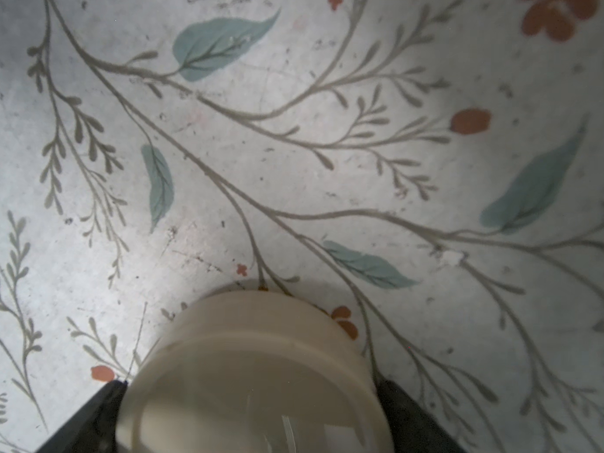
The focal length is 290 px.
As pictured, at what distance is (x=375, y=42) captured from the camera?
0.083 metres

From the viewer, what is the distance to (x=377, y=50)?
0.083m

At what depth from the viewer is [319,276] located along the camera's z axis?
3.73 inches

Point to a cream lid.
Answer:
(252, 419)

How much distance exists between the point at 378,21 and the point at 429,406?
0.353ft

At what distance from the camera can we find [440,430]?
78mm

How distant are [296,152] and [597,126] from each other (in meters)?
0.073

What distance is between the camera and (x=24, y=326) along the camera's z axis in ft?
0.336

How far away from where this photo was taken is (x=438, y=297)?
0.095 m

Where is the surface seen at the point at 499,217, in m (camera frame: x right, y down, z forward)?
(0.053, -0.002, 0.090)

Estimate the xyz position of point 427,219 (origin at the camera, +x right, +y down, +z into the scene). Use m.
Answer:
(0.034, -0.002, 0.091)

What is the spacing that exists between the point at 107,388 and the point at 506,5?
0.142 m

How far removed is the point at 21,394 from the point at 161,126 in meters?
0.127

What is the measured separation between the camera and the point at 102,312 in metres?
0.100

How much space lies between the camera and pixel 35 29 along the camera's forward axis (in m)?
0.083
